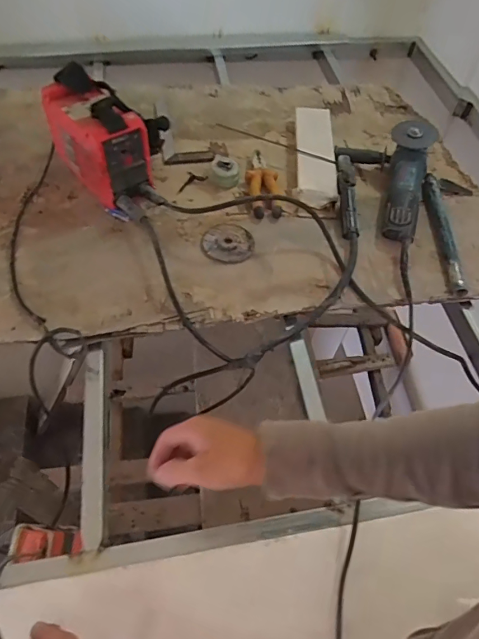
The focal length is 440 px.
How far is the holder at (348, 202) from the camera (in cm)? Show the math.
Endpoints: (345, 154), (350, 238)
Actual size ≈ 16.7 cm
Size in pixels = √((350 − 345)² + (238 − 154)²) = 84 px
Distance from the camera = focal length × actual size / size in pixels = 440 × 16.7 / 84 = 87.5 cm
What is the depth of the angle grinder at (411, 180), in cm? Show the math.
Endpoints: (419, 119), (390, 239)
Actual size ≈ 24.2 cm
Size in pixels = √((419 − 390)² + (239 − 119)²) = 123 px
Distance from the camera = focal length × actual size / size in pixels = 440 × 24.2 / 123 = 86.6 cm
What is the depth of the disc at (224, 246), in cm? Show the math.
Endpoints: (200, 243), (254, 243)
Actual size ≈ 10.1 cm
Size in pixels = 254 − 200 = 54 px
Distance from the camera = focal length × actual size / size in pixels = 440 × 10.1 / 54 = 82.3 cm
